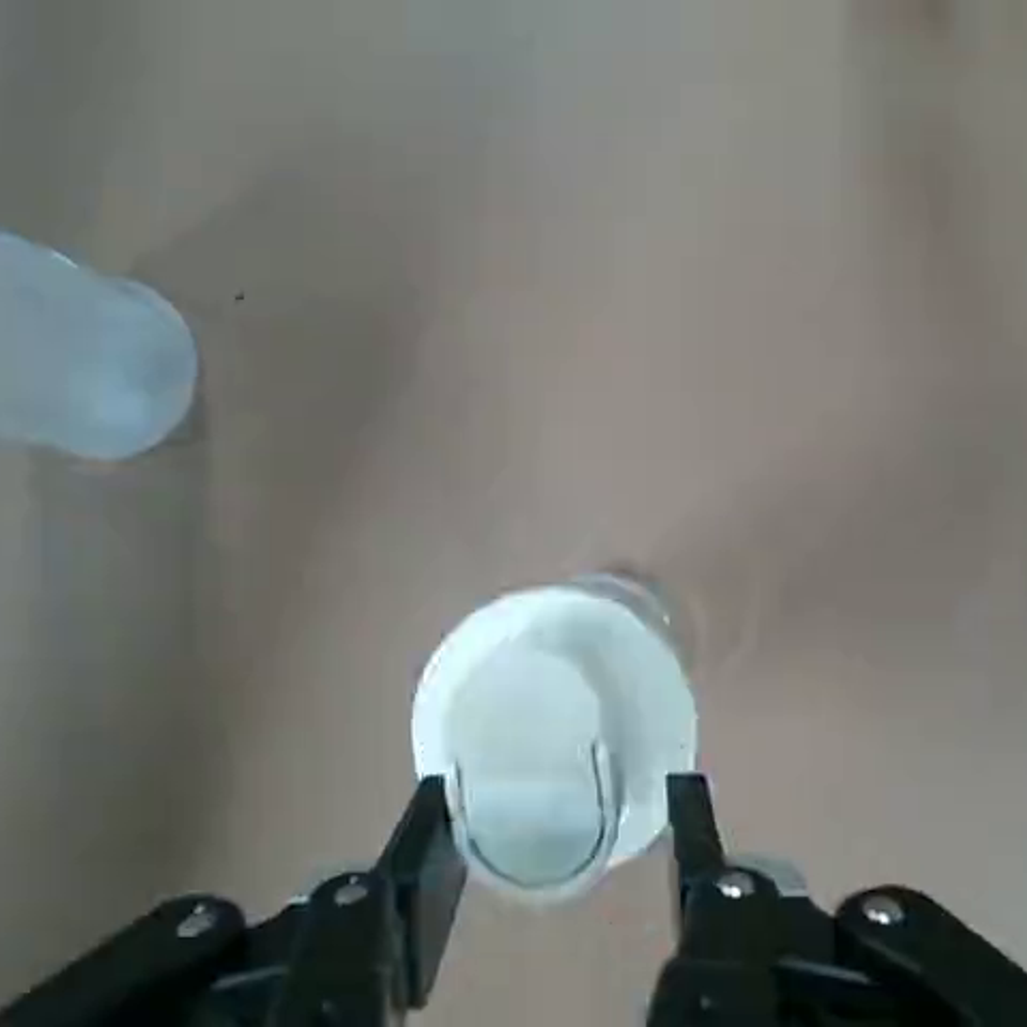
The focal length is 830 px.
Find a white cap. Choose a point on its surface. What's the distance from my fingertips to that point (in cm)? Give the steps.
Where the fingertips would meet: at (569, 807), depth ≈ 15.6 cm
White cap: at (553, 711), depth ≈ 15.7 cm
Ahead = object depth − fingertip depth = 15.7 − 15.6 = 0.1 cm
Right of the fingertips ≈ -0.3 cm
Down from the fingertips ≈ -1.8 cm
Straight-line distance = √(ahead² + right² + down²) = √(0.1² + (-0.3)² + (-1.8)²) = 1.8 cm
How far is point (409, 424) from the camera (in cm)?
40.4
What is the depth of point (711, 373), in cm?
39.8
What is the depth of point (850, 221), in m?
0.396
